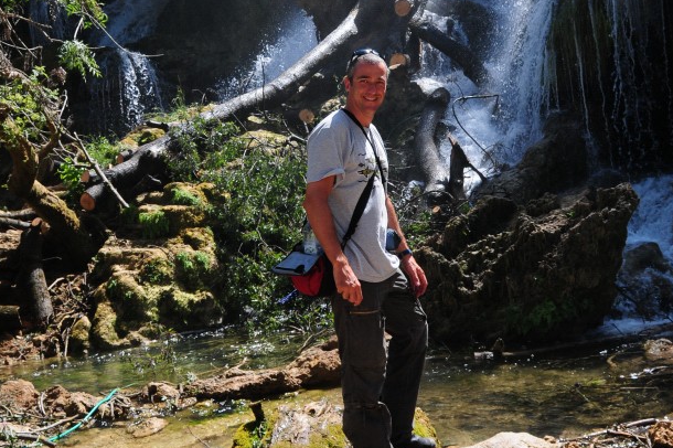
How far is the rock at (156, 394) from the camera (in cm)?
609.0
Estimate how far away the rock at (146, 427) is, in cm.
534.0
